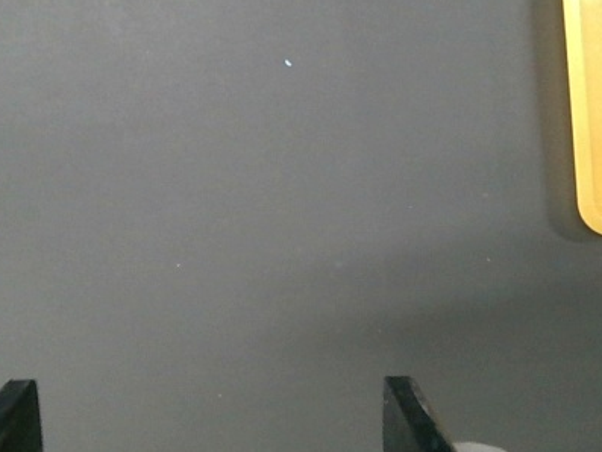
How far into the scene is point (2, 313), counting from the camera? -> I'd estimate 598 millimeters.
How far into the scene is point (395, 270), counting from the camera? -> I'd estimate 605 millimeters.
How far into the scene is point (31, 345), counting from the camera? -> I'd estimate 607 millimeters.
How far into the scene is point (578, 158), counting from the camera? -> I'd estimate 566 millimeters.
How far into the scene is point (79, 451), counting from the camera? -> I'd estimate 639 millimeters.
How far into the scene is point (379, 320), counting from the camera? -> I'd estimate 616 millimeters.
